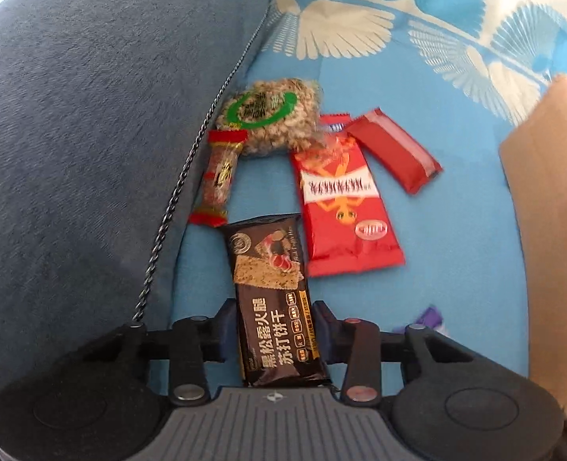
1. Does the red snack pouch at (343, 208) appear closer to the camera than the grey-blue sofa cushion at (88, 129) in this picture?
No.
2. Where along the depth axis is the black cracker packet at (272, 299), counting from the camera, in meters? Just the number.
0.140
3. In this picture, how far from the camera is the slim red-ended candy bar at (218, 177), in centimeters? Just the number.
19.5
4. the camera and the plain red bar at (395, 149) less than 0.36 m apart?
Yes.
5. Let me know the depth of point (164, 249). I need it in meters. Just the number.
0.160
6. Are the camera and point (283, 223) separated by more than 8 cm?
Yes.
